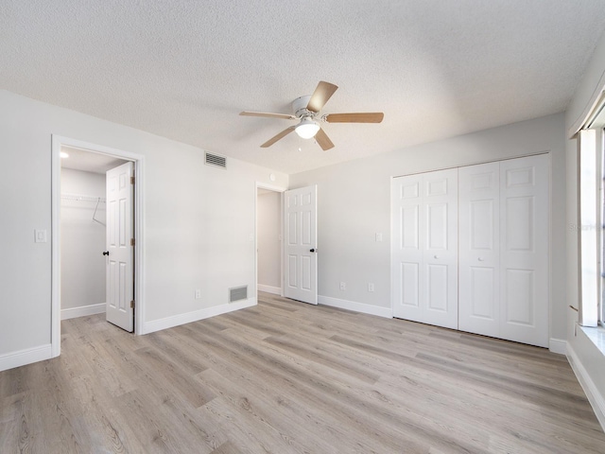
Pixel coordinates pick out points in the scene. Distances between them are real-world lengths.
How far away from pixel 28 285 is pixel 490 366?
13.9 ft

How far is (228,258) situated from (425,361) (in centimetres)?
292

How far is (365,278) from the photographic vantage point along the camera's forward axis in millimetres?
4004

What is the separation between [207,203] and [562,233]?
417 cm

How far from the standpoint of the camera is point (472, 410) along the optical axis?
175 cm

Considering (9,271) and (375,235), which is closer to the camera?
(9,271)

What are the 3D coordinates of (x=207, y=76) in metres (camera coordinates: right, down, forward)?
(-0.74, -1.17, 2.01)

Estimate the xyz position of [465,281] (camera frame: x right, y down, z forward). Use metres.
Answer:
(2.00, 0.67, 3.15)

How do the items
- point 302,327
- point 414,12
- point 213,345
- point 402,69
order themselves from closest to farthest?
point 414,12, point 402,69, point 213,345, point 302,327

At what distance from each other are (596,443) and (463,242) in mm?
2021

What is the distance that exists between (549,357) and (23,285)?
4.93 metres

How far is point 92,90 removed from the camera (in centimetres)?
221

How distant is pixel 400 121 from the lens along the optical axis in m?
2.77

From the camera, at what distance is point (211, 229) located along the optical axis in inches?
150

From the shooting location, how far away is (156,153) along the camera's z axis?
322cm

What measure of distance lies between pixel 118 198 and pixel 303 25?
3.15m

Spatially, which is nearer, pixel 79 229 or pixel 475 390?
pixel 475 390

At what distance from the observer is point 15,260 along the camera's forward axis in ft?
7.48

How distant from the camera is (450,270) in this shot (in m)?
3.26

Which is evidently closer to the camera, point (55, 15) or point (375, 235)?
point (55, 15)

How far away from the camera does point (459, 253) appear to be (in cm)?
319

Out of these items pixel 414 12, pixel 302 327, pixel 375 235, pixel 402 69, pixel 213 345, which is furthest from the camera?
pixel 375 235

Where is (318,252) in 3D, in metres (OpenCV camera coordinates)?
(0.28, 0.45, 4.59)
